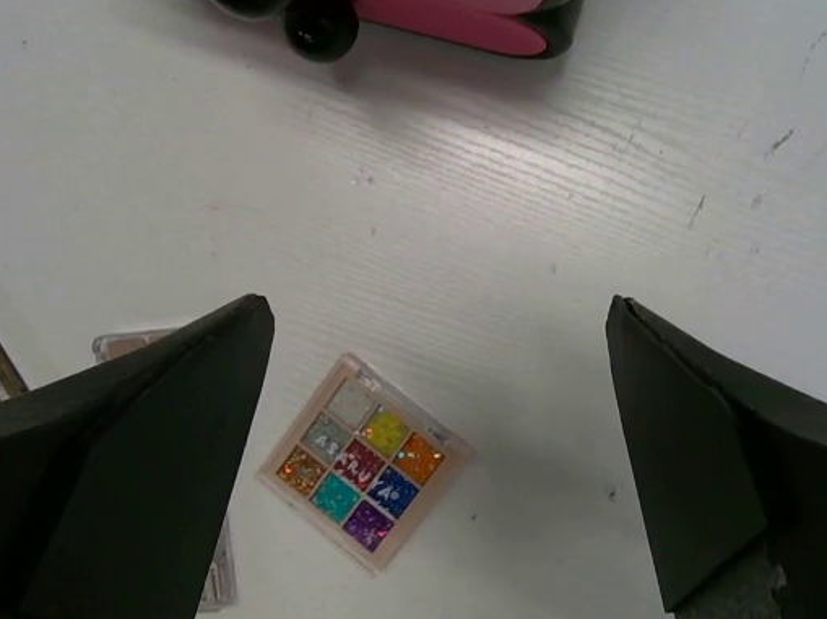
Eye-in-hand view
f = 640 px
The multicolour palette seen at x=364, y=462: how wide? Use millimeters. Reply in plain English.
The span of the multicolour palette seen at x=364, y=462 from edge to edge is 71 millimeters.
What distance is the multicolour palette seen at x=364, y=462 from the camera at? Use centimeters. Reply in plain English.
The multicolour palette seen at x=364, y=462 has a depth from the camera of 28.0 centimeters.
